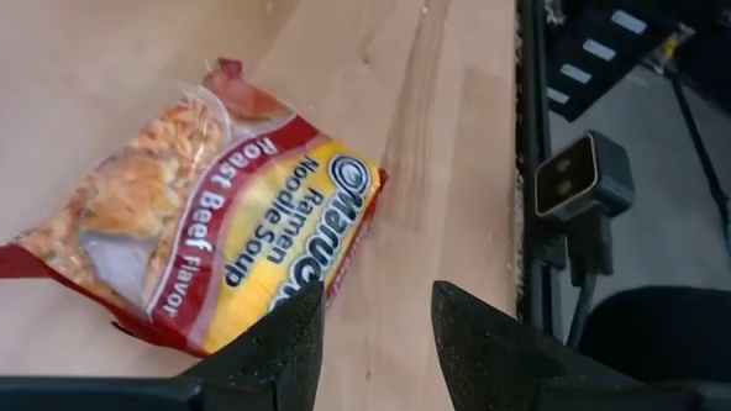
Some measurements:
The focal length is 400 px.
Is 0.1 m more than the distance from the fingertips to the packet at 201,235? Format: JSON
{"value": true}
